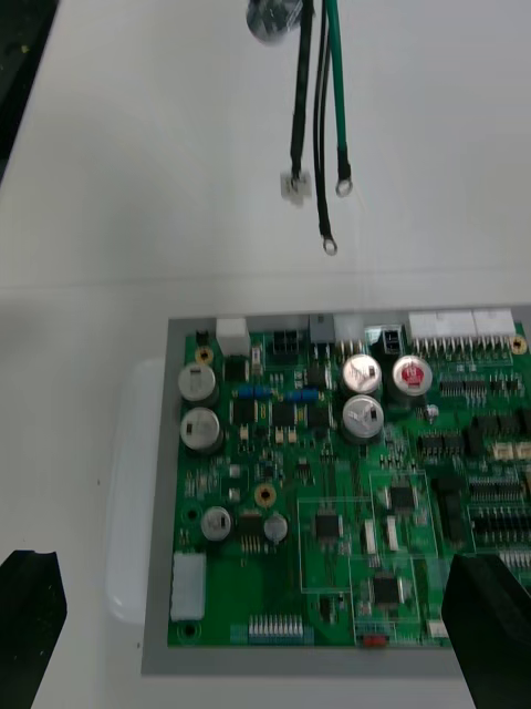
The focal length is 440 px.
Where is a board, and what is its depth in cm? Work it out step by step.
Position in the image: (309, 530)
Edges: (349, 342), (349, 646)
Apparent size = 646 - 342 = 304 px
Actual size ~ 12.8 cm
Distance from the camera = focal length * actual size / apparent size = 440 * 12.8 / 304 = 18.5 cm
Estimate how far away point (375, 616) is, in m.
0.173
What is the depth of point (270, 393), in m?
0.211
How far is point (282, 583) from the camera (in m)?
0.180
